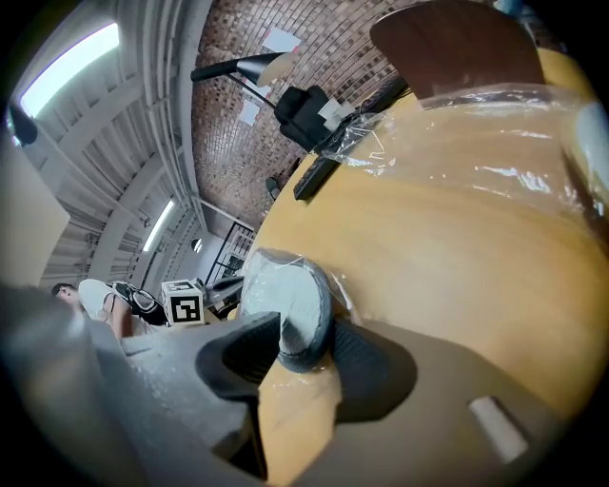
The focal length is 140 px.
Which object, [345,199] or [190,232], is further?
[190,232]

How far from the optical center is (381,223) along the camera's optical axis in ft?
0.382

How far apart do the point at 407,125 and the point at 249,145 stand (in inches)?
87.44

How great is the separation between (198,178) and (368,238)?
13.263 ft

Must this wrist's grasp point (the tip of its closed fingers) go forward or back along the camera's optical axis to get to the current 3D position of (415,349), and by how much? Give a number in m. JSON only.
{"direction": "back", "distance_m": 0.052}

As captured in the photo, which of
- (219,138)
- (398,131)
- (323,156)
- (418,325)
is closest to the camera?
(418,325)

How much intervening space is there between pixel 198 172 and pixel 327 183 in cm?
369.0

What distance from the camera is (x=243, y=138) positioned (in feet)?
5.365

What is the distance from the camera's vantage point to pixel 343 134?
22.0 cm

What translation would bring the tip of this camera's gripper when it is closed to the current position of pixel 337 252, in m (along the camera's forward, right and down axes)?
(0.041, 0.040, -0.043)

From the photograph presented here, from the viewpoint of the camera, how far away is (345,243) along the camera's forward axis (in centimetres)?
14.3

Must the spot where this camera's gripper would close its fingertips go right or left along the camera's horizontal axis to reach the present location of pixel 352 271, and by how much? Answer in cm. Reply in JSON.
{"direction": "right", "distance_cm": 4.7}

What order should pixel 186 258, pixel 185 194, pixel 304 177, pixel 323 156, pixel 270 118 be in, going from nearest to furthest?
pixel 323 156 < pixel 304 177 < pixel 270 118 < pixel 185 194 < pixel 186 258

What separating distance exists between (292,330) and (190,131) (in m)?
3.019

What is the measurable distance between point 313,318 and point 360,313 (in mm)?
34

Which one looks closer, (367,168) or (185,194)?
(367,168)

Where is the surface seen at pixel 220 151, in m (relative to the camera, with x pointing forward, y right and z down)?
(1.931, -1.419, -1.509)

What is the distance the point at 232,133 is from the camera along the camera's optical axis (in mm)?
1580

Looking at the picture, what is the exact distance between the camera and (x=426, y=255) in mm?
74

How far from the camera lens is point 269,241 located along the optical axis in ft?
1.296

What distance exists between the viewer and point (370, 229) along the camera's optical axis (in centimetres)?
12.3

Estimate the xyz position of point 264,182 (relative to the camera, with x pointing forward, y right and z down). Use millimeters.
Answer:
(2406, -754, -1089)

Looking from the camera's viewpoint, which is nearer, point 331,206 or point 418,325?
point 418,325

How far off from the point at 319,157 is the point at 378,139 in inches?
6.29

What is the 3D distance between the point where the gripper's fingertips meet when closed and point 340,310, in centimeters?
3.8

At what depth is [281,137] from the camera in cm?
152.2

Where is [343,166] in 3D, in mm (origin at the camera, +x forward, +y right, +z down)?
(229, 64, -132)
